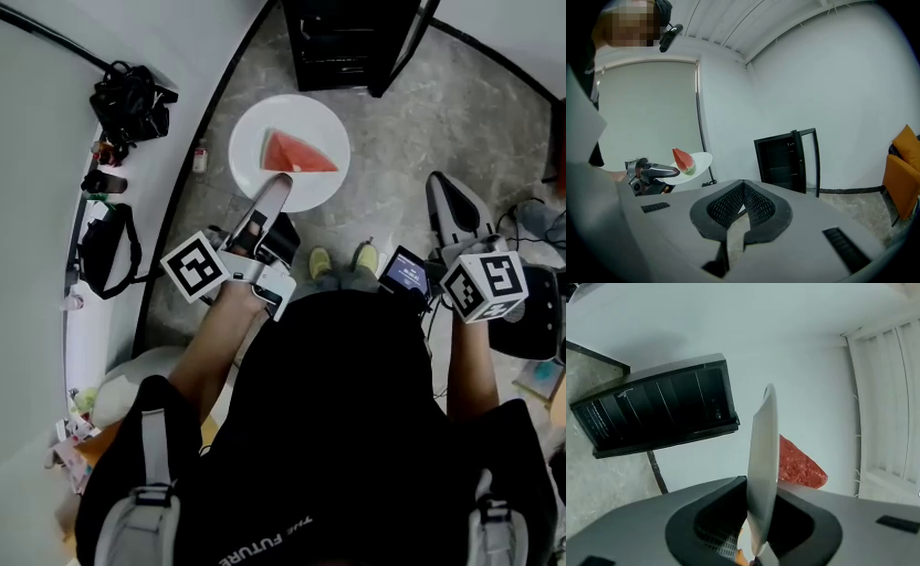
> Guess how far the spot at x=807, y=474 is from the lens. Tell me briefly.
The camera is 11.7 cm from the spot at x=807, y=474.
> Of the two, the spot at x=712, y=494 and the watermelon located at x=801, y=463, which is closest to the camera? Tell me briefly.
Going with the spot at x=712, y=494.
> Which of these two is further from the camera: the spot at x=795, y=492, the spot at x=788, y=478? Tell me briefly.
The spot at x=788, y=478 is further away.
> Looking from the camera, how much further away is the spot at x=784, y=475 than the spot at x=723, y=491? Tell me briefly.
Roughly 3.6 cm farther from the camera.
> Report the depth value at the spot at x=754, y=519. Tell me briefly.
Approximately 9.1 cm.
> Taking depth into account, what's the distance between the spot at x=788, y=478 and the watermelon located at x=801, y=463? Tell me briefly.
Straight line: 1.7 cm.
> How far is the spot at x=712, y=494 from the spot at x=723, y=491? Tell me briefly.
Roughly 0.7 cm in a straight line.
